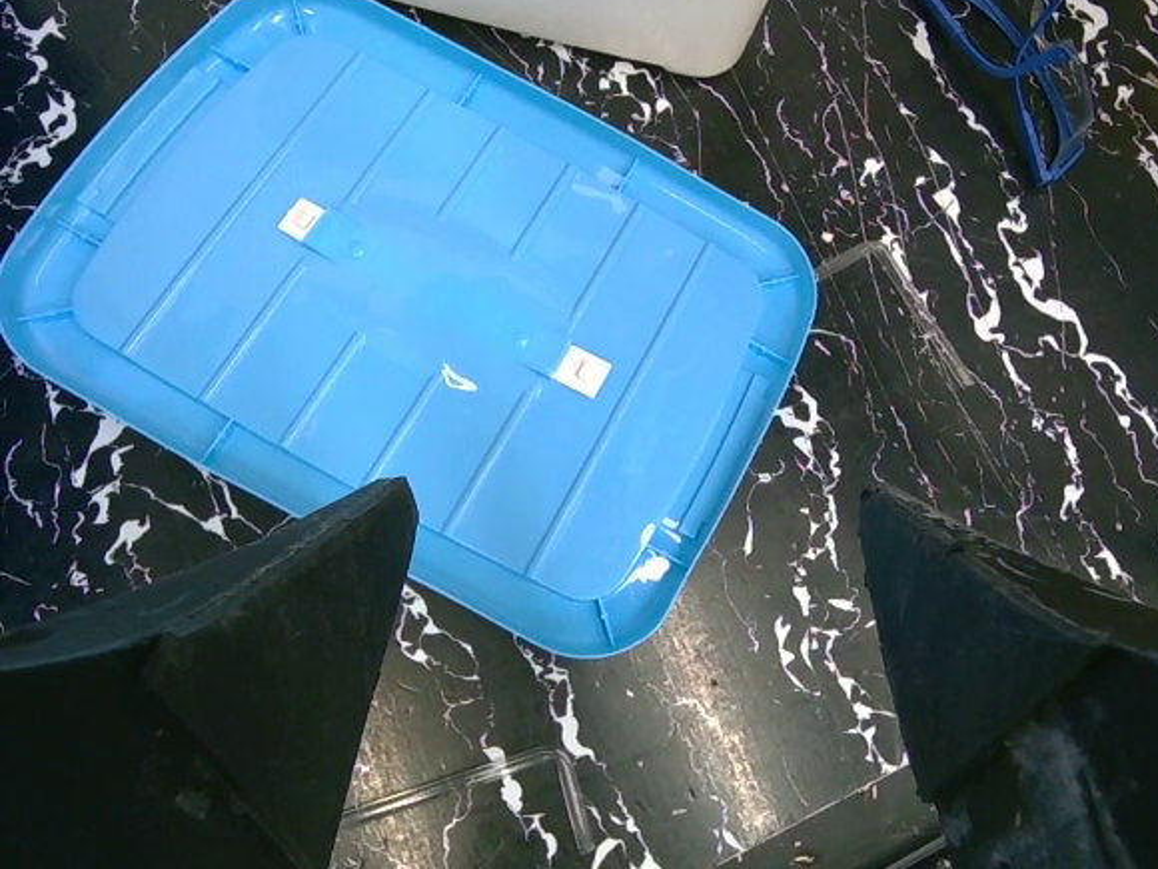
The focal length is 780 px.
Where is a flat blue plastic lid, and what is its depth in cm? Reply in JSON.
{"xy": [402, 370], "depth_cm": 36.3}
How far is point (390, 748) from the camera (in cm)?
32.8
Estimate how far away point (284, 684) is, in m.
0.096
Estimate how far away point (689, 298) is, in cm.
39.5
